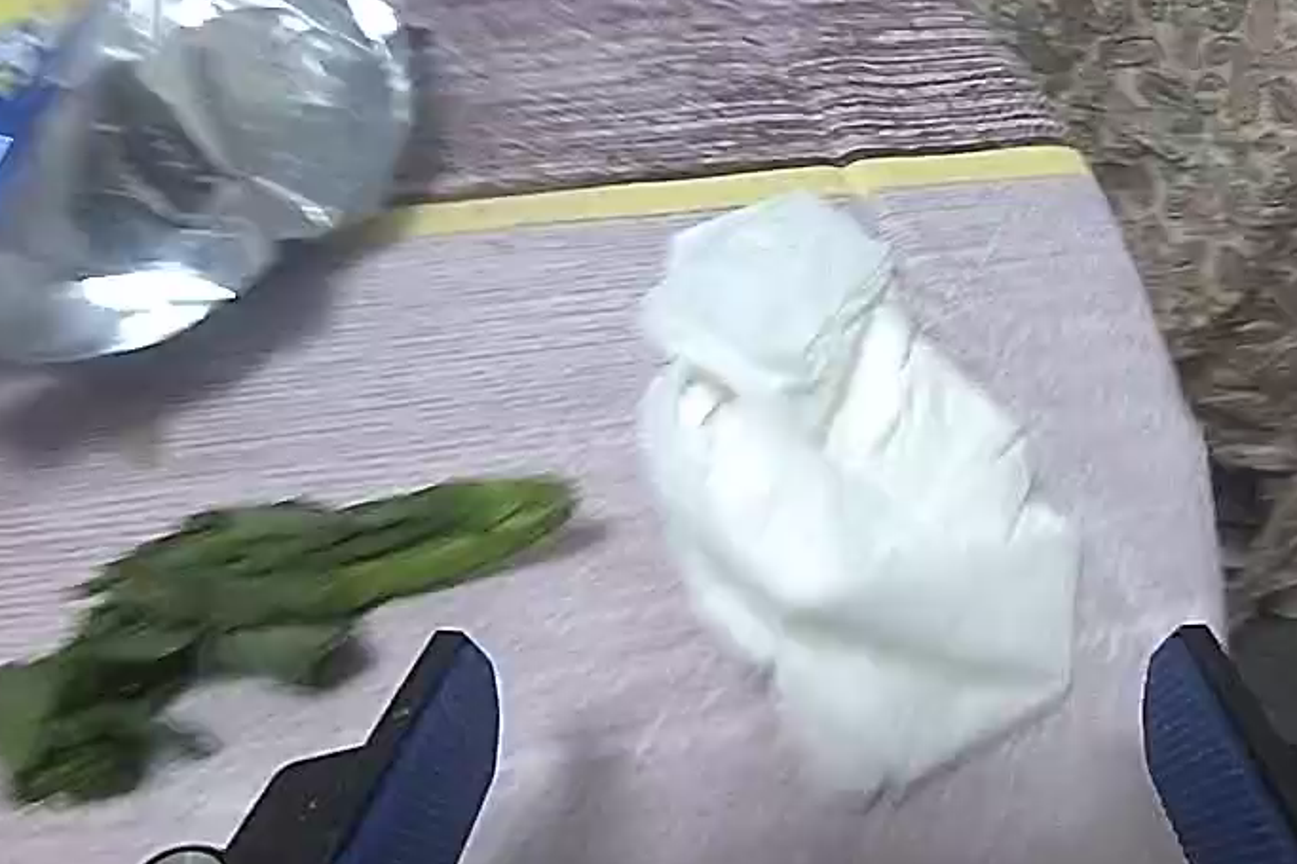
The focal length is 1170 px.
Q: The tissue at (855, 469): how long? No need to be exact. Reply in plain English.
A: Around 9 cm, longest side.
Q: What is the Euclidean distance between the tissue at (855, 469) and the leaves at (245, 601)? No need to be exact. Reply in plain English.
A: Just about 9 cm.
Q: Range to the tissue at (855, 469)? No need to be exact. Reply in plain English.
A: Somewhere near 16 cm.
